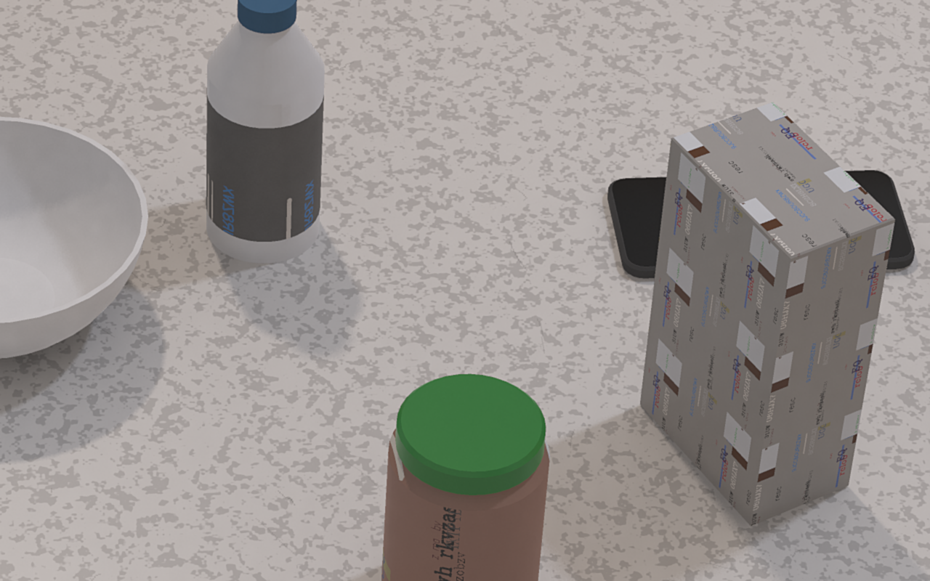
- the bottle @ (264, 136) depth value (m): 1.8
- the jar @ (466, 484) distance to camera (m): 1.6
- measured distance the bottle @ (264, 136) to the jar @ (466, 484) (m): 0.3
- camera range to the box @ (763, 311) (m): 1.7
- distance from the box @ (763, 311) to the surface at (158, 99) (m): 0.4
